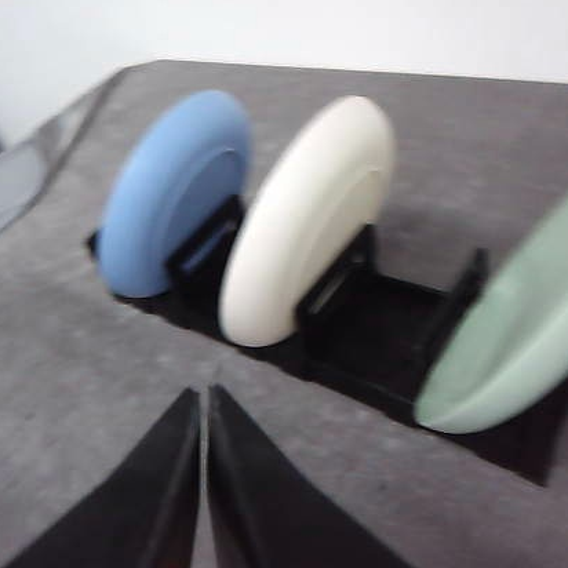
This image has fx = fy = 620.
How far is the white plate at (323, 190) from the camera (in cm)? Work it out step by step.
Actual size ≈ 18.2 cm
Opposite edges: (222, 331), (383, 111)
Size in pixels = √((383 − 222)² + (331 − 111)²) = 273 px
Distance from the camera = focal length × actual size / size in pixels = 620 × 18.2 / 273 = 41.3 cm
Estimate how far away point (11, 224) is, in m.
0.820
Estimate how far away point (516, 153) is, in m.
0.622
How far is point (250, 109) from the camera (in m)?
0.869
